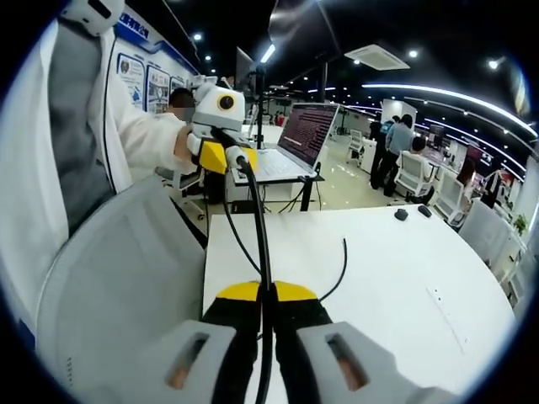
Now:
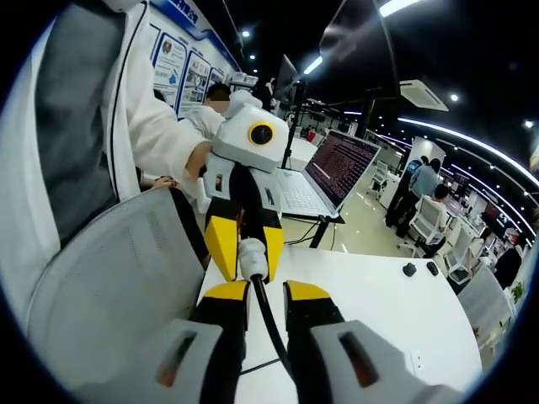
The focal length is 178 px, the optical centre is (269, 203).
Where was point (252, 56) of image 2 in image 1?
[207, 57]
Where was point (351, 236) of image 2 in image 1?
[341, 206]
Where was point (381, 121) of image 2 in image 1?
[347, 92]
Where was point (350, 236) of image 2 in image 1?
[340, 205]
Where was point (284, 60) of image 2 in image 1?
[238, 52]
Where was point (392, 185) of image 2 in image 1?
[370, 149]
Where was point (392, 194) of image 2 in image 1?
[371, 157]
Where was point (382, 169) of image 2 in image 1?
[357, 137]
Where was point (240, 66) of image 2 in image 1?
[198, 70]
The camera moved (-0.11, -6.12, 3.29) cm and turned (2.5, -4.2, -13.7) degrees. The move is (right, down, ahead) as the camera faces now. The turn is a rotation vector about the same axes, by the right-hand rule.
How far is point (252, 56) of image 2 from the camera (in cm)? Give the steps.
Match in image 1: (207, 57)
Lens distortion: too large to triangulate
Estimated depth ≈ 327.6 cm
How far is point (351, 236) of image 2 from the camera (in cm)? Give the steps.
Match in image 1: (341, 206)
Lens distortion: too large to triangulate
Estimated depth ≈ 227.2 cm
